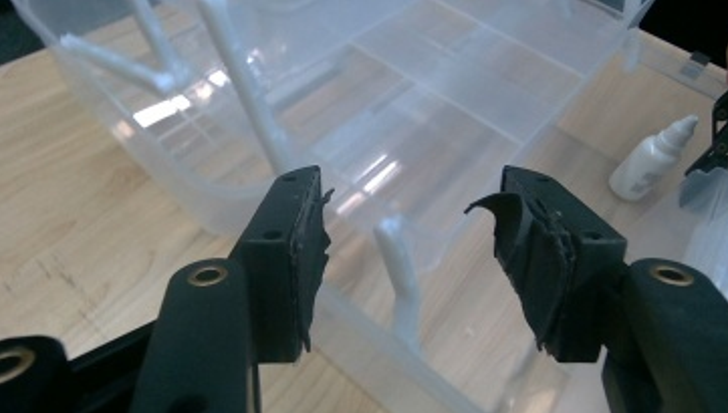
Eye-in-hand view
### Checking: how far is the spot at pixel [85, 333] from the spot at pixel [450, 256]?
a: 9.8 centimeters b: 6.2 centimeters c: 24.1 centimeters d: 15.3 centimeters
c

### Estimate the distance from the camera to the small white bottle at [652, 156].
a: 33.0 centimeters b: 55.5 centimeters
a

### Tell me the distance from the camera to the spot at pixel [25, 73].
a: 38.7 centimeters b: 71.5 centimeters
a

